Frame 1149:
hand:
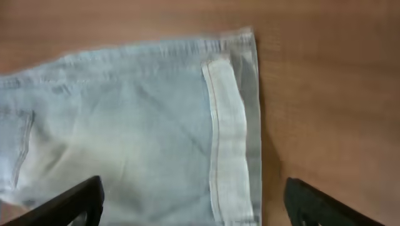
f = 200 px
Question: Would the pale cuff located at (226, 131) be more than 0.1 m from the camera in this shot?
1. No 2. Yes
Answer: 2. Yes

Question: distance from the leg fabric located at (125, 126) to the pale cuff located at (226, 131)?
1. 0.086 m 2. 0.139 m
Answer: 2. 0.139 m

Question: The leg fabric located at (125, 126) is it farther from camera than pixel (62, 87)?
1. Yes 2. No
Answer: 2. No

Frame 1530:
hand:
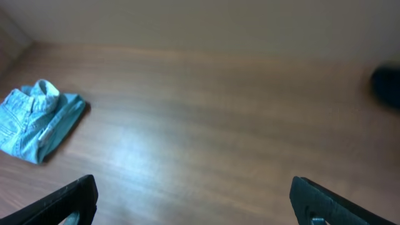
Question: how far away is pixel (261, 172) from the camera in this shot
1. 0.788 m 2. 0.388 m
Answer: 2. 0.388 m

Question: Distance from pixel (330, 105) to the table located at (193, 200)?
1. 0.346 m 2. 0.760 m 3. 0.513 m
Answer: 1. 0.346 m

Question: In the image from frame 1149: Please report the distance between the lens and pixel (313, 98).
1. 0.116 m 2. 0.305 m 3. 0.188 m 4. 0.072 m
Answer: 3. 0.188 m

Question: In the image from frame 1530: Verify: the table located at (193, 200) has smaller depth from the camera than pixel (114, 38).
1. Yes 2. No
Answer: 1. Yes

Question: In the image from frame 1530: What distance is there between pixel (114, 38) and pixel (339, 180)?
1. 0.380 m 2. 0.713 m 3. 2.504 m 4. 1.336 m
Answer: 2. 0.713 m

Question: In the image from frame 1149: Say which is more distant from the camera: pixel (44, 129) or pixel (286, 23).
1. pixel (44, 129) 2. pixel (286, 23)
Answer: 1. pixel (44, 129)

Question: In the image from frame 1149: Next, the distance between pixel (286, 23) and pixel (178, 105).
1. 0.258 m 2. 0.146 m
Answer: 2. 0.146 m

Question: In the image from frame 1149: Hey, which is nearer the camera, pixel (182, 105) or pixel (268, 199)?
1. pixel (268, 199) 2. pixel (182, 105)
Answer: 1. pixel (268, 199)

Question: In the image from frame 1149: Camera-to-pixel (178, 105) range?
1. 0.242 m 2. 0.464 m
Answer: 1. 0.242 m

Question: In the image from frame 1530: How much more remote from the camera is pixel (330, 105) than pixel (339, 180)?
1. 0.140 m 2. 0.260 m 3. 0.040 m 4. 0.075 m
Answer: 4. 0.075 m

